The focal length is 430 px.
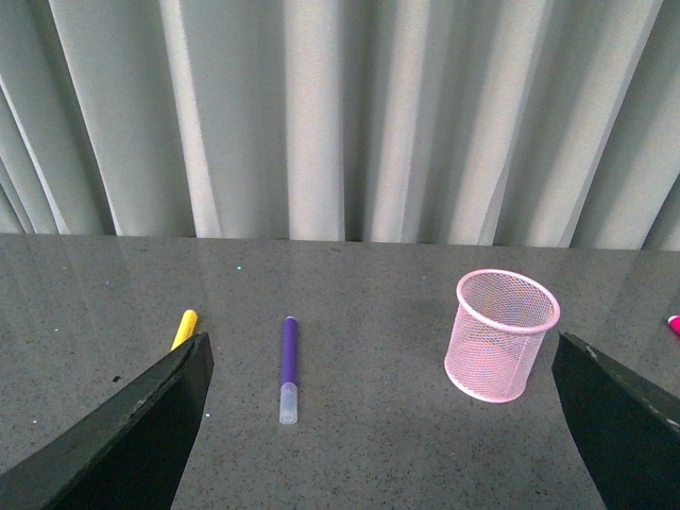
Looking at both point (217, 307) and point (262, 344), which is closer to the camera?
point (262, 344)

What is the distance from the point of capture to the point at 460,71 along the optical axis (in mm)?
574

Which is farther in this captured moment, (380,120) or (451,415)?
(380,120)

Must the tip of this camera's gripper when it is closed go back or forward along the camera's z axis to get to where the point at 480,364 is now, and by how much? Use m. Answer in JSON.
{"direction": "forward", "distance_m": 0.284}

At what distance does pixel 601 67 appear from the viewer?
1.758ft

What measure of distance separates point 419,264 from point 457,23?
1.052ft

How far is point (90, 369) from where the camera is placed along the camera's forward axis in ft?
1.390

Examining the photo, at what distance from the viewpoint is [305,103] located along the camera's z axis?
552 mm

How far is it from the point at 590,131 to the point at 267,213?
0.480 metres

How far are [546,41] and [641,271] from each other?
361 mm

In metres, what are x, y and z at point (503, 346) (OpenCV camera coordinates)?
(0.140, 0.073, 0.364)

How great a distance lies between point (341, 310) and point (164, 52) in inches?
16.10

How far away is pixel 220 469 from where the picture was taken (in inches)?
13.31

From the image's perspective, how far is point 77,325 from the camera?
481 mm

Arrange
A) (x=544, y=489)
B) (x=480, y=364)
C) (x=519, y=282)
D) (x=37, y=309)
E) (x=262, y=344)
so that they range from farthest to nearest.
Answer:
1. (x=37, y=309)
2. (x=262, y=344)
3. (x=519, y=282)
4. (x=480, y=364)
5. (x=544, y=489)

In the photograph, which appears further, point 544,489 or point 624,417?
point 544,489

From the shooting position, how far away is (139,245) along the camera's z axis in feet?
2.093

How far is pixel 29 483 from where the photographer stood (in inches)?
2.27

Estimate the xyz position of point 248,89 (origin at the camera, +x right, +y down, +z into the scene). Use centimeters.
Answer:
(-12.3, -23.0, 56.5)

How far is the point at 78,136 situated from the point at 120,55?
148 millimetres

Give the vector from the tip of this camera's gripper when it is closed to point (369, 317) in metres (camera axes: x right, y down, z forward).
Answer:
(0.026, 0.045, 0.407)

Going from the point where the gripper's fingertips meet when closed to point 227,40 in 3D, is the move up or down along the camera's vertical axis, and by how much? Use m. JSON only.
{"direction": "up", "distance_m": 0.294}

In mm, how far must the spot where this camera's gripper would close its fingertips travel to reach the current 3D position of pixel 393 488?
277

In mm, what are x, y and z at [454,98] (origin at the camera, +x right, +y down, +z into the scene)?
(161, -230, 594)

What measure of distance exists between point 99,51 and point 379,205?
1.369 feet

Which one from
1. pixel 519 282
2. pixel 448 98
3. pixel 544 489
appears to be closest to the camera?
pixel 544 489

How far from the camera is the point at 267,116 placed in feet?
1.969
